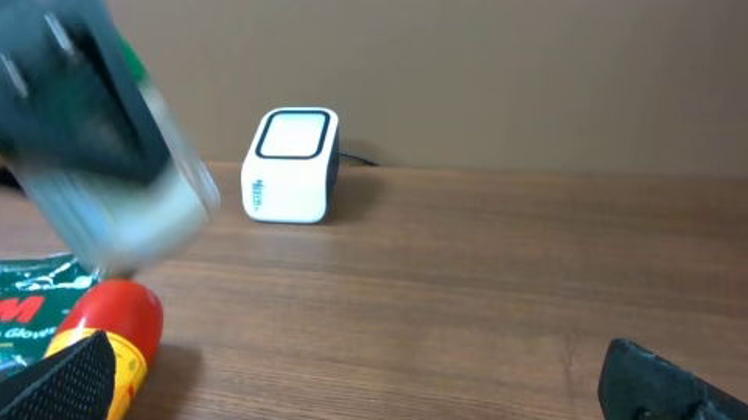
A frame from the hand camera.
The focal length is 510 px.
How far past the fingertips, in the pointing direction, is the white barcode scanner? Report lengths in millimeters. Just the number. 403
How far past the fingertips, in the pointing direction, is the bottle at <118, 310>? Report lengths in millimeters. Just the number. 181
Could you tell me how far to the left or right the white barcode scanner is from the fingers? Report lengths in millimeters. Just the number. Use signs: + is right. -70
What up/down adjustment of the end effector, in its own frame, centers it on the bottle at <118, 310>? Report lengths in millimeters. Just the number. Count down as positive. 137
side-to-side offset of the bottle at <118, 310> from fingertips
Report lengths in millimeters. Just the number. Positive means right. -152
